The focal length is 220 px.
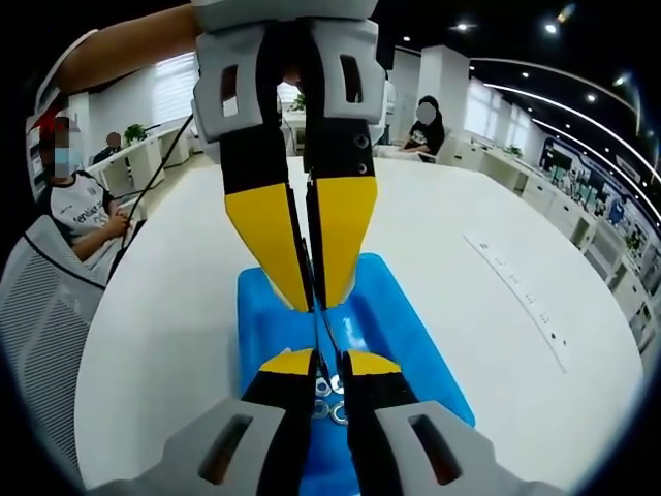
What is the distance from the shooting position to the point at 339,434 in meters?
0.113

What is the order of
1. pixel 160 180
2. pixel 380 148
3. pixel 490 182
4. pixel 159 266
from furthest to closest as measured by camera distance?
pixel 160 180 → pixel 380 148 → pixel 490 182 → pixel 159 266

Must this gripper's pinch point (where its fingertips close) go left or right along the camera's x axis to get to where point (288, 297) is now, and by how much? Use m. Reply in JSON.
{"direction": "left", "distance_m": 0.019}

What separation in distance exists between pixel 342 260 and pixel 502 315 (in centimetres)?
25.3

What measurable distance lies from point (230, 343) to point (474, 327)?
0.803ft

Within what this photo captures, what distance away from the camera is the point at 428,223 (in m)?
0.352

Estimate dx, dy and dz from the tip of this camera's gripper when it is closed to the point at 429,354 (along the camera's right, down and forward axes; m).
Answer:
(0.060, 0.007, -0.001)

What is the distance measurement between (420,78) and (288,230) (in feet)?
15.193

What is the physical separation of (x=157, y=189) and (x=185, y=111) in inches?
77.86

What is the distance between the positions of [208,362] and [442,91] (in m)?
4.609

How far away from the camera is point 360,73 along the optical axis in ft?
0.205

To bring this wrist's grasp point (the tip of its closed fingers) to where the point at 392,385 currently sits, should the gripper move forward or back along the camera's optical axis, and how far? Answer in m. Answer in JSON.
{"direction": "back", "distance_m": 0.056}

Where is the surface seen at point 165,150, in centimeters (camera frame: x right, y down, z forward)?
(-299.9, -183.1, 274.7)

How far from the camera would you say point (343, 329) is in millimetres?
186

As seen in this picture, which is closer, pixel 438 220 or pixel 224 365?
pixel 224 365

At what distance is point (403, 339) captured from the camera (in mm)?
154

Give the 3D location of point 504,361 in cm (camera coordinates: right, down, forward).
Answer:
(18.0, 11.4, 15.4)

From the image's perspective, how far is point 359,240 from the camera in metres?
0.073

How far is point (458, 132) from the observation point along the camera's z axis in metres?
3.486

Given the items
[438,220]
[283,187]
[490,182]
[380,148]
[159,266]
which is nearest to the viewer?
[283,187]

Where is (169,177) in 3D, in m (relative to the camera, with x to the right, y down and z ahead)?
(-2.618, -1.207, 2.643)

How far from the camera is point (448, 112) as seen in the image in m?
3.149

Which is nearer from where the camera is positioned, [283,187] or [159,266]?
[283,187]

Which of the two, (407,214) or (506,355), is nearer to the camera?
(506,355)

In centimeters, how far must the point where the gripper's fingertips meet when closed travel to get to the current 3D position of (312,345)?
5.3

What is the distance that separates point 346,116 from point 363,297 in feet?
0.559

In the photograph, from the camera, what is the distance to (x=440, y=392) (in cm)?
10.8
